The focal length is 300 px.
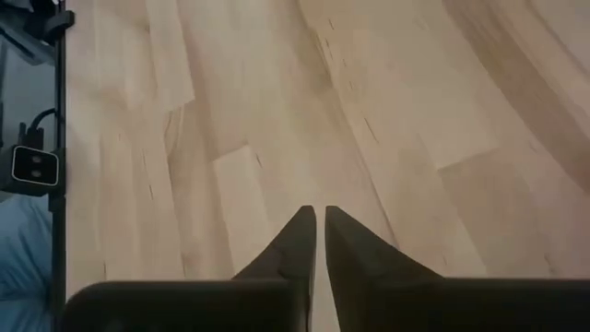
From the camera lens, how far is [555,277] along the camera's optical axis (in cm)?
18.2

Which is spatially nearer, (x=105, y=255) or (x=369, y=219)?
(x=369, y=219)

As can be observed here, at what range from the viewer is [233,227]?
10.50 inches

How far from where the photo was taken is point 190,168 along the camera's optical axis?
11.84 inches

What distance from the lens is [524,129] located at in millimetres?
210

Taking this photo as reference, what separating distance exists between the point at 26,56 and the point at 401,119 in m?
1.561

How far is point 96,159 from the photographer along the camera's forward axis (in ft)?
1.158

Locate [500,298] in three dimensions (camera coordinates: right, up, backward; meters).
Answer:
(0.025, -0.015, -0.035)

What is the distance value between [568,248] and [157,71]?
1.350 feet

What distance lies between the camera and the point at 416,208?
0.721 feet

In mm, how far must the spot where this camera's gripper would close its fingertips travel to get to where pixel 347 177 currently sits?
139

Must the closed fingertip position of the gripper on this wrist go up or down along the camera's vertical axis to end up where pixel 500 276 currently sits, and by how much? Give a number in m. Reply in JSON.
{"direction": "down", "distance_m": 0.052}

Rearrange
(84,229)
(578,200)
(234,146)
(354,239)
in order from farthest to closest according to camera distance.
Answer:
(84,229), (234,146), (578,200), (354,239)

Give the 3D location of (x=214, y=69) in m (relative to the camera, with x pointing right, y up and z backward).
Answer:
(-0.086, 0.108, -0.326)

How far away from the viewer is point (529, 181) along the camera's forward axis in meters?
0.200

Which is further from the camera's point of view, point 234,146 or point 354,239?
point 234,146

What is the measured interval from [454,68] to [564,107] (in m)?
0.077

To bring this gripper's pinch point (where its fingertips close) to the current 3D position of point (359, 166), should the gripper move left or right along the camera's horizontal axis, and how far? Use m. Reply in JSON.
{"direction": "right", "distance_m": 0.043}

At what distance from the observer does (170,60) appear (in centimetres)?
35.4

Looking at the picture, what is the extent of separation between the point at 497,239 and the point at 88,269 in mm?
374

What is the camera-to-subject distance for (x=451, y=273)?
202mm

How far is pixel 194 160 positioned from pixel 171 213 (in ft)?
0.189

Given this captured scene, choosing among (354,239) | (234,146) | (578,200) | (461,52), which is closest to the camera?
(354,239)

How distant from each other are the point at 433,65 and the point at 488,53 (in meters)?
0.039

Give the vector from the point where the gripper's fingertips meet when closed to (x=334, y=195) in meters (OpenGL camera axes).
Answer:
(0.023, -0.003, -0.134)

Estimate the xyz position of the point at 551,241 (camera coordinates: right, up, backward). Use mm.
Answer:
(164, -46, -188)
